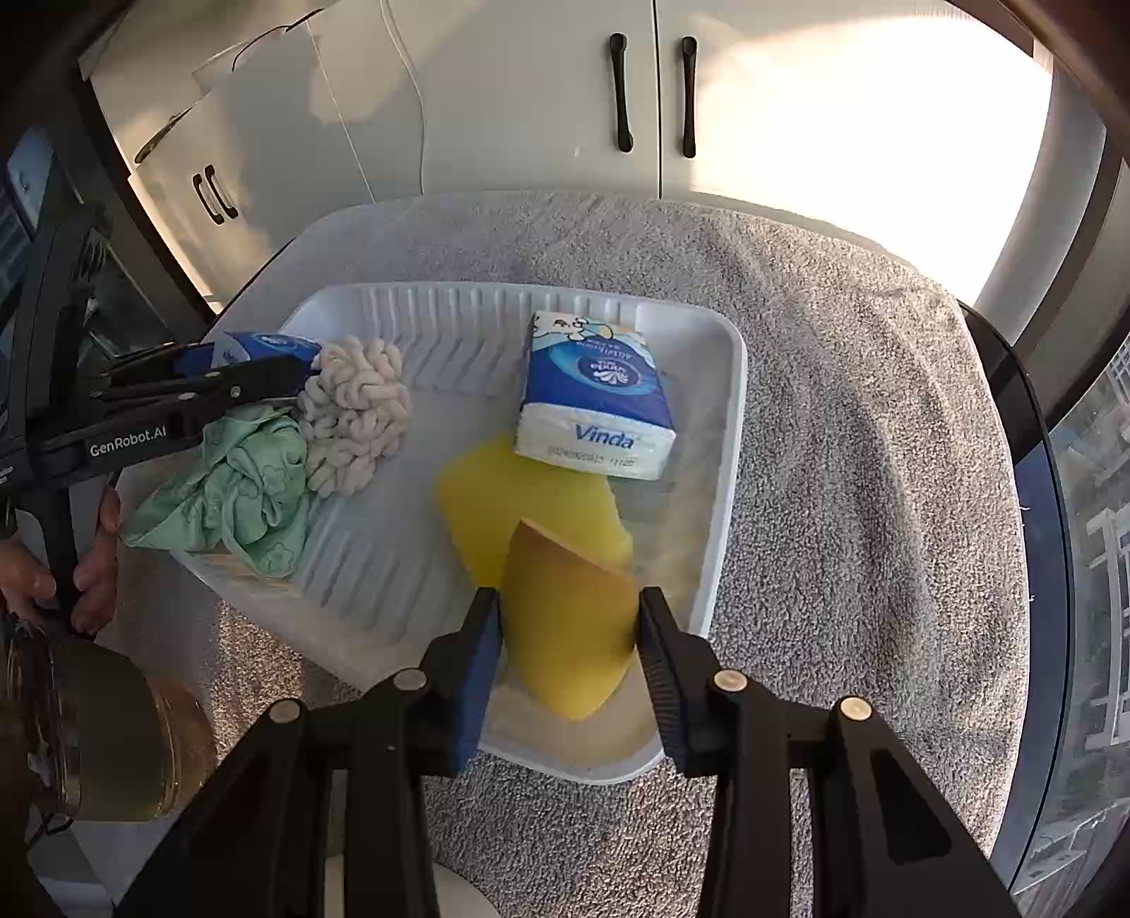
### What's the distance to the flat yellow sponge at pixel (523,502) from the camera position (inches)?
5.9

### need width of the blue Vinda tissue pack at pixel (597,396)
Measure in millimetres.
51

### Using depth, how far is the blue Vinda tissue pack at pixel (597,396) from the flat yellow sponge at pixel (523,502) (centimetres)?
4.4

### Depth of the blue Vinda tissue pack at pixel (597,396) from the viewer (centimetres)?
14.1

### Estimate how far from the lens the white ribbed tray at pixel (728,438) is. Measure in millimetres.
151

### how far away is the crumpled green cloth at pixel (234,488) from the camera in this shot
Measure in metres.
0.145

